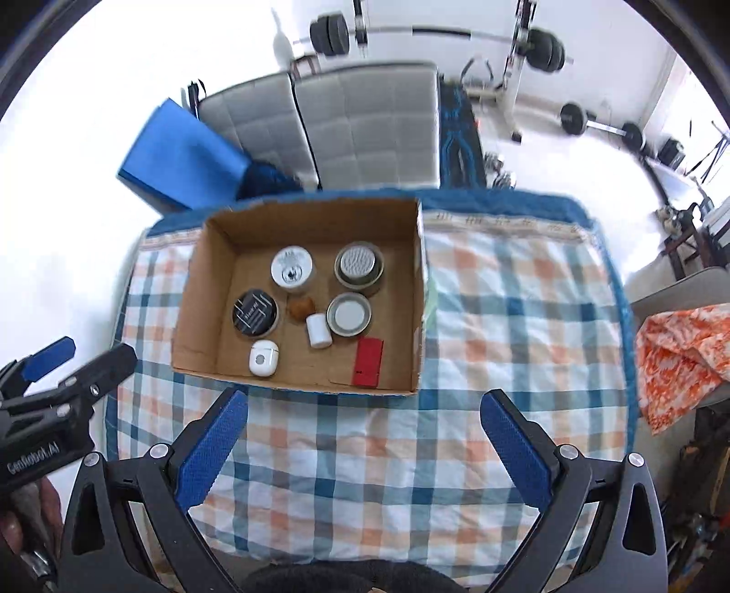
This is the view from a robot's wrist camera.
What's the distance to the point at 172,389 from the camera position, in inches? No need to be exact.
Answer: The camera is 17 inches from the point at 172,389.
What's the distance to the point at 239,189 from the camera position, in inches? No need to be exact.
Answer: The camera is 33 inches from the point at 239,189.
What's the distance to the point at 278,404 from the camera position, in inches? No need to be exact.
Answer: The camera is 15 inches from the point at 278,404.
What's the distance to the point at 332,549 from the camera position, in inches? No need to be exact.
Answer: The camera is 12 inches from the point at 332,549.
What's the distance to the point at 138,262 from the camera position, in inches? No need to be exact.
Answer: The camera is 21 inches from the point at 138,262.
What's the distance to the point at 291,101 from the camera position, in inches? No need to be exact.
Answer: The camera is 26 inches from the point at 291,101.
